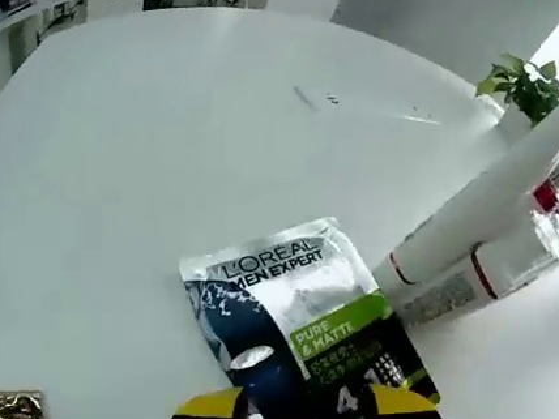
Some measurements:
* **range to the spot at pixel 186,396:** 103 millimetres.
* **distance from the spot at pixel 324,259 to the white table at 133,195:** 133 millimetres.
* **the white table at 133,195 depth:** 167 millimetres.
